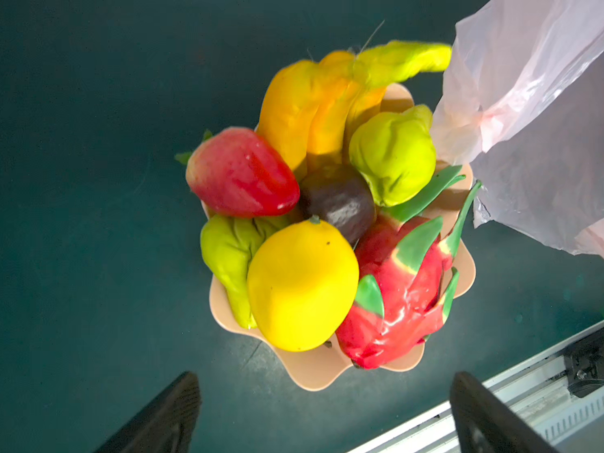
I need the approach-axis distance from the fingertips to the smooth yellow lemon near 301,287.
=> Looks like 63 mm.
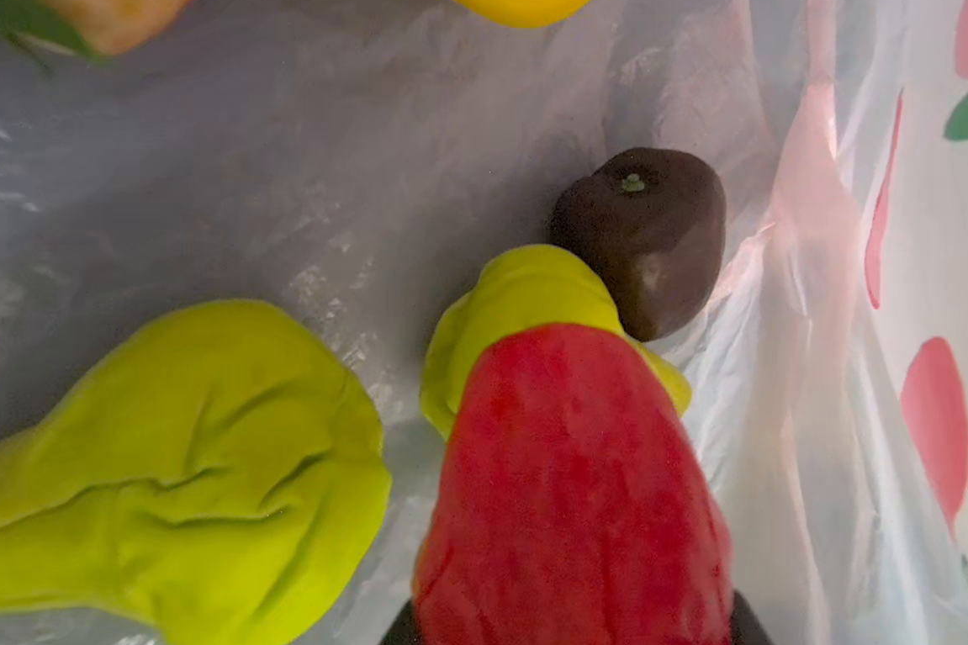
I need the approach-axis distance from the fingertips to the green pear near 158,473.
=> Looks like 13 mm.
